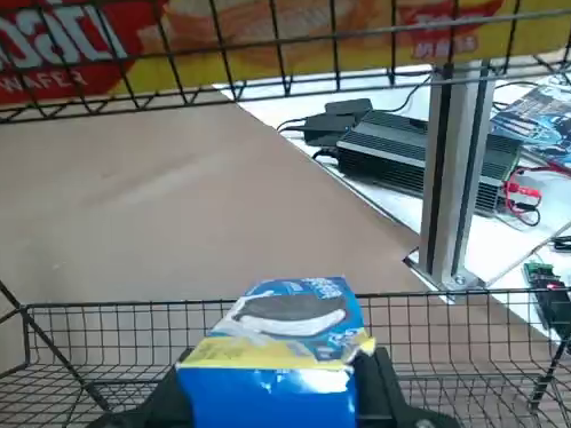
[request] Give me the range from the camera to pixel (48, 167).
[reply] ~33.2 inches
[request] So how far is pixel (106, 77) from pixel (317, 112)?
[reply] ~30.4 inches
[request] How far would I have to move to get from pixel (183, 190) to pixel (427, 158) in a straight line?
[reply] ~16.8 inches
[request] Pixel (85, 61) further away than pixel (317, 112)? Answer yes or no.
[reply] no
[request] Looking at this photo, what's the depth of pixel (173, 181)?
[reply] ~29.5 inches
